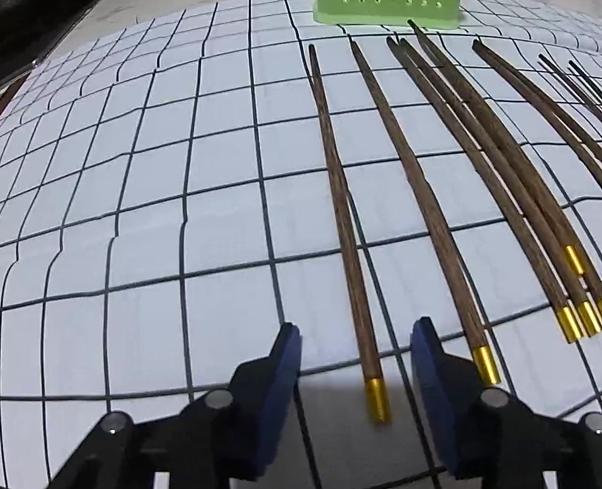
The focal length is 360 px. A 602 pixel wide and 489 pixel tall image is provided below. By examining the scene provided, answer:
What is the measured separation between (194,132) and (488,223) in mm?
172

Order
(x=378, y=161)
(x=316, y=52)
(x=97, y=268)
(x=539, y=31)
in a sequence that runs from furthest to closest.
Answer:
(x=539, y=31), (x=316, y=52), (x=378, y=161), (x=97, y=268)

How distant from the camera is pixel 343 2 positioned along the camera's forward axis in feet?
0.867

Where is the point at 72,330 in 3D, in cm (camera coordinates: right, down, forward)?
(-10.8, 3.9, 13.8)

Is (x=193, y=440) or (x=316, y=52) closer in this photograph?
(x=193, y=440)

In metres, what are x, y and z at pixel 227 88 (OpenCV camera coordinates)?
(-0.053, -0.106, 0.227)

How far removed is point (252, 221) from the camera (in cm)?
16.2

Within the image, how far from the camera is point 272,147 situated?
189 millimetres

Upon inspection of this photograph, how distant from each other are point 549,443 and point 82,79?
1.319ft

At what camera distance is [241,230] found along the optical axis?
0.524 feet

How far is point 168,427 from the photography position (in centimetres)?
7.4

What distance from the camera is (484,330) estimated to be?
0.125m

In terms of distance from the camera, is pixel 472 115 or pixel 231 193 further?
pixel 472 115

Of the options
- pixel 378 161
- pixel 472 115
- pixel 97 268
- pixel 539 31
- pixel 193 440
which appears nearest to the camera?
pixel 193 440

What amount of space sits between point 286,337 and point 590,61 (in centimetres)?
40.4

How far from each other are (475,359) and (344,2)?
30.0 cm

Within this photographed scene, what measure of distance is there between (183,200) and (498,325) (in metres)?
0.156

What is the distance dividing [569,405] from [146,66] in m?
0.363

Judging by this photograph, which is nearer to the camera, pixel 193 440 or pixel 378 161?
pixel 193 440

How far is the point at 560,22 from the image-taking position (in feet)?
1.005

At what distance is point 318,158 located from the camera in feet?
0.594

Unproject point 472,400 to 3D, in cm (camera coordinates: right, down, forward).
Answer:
(4.0, 3.8, 7.2)

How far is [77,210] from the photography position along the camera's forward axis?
178 mm
